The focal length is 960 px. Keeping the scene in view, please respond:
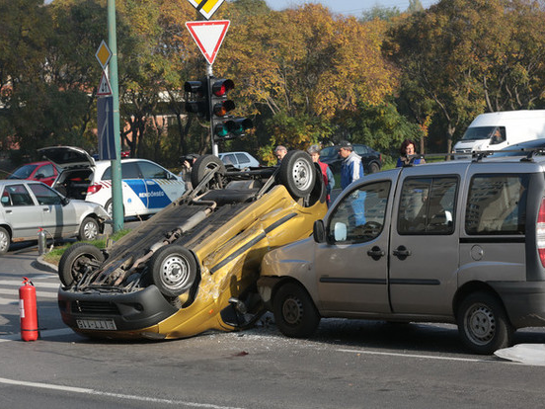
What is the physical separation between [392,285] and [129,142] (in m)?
57.0

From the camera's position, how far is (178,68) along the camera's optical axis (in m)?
55.6

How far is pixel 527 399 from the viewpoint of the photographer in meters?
6.85

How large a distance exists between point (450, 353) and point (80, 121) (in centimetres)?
4497

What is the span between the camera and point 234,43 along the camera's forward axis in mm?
45998

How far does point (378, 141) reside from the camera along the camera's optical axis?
169ft

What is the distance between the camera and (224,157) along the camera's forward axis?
39.6 metres

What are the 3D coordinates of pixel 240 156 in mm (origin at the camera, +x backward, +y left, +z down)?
(-41696, 1400, -2089)

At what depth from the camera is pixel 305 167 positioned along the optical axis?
1141 centimetres

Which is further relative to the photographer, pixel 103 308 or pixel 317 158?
pixel 317 158

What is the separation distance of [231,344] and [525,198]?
3390mm

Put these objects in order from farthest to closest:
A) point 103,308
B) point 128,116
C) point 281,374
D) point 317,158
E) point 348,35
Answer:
point 128,116, point 348,35, point 317,158, point 103,308, point 281,374

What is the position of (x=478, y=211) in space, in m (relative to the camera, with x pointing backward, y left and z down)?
(-8.73, -1.87, 0.07)

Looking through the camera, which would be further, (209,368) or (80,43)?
(80,43)

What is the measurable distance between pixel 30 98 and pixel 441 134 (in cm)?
3196

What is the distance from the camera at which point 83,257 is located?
10.7m

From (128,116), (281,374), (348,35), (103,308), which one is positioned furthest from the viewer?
(128,116)

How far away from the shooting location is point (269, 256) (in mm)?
10331

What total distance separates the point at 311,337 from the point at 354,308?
2.70 ft

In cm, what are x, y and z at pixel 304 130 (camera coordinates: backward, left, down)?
(-4750, -159, -365)

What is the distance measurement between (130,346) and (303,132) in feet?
124

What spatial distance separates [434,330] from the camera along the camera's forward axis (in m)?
10.6

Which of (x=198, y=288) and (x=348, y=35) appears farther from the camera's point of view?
(x=348, y=35)
